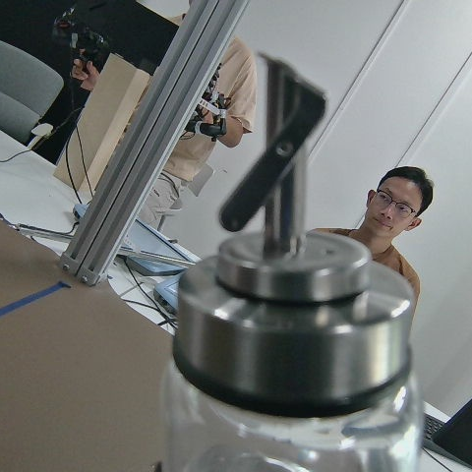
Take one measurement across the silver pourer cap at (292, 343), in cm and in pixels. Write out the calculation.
Actual span ≈ 7.8 cm
Endpoints: (288, 415), (297, 255)
Span in the image = √((297 − 288)² + (415 − 255)²) = 160 px
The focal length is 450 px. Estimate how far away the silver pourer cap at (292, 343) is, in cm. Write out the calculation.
Depth = focal length × actual span / span in the image = 450 × 7.8 / 160 = 21.9 cm
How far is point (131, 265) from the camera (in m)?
1.040
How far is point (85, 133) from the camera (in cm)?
130.7
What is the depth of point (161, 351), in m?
0.622
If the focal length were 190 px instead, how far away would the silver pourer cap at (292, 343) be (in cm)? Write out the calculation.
Depth = focal length × actual span / span in the image = 190 × 7.8 / 160 = 9.3 cm
